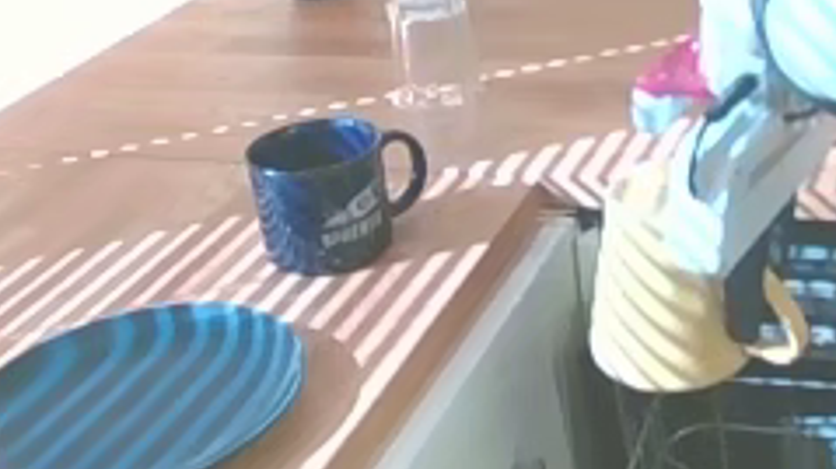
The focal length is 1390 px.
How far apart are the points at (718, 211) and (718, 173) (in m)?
0.021
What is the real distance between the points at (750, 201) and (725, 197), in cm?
3.5
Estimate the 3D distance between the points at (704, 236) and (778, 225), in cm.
10.6
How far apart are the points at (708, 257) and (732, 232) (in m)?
0.019
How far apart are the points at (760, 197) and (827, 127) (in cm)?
9.6
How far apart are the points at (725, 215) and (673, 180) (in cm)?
3.3
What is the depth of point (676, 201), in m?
0.737
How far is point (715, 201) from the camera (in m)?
0.725
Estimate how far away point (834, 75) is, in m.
0.610
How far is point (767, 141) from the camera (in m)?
0.754
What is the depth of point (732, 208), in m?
0.732
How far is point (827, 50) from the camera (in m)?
0.605
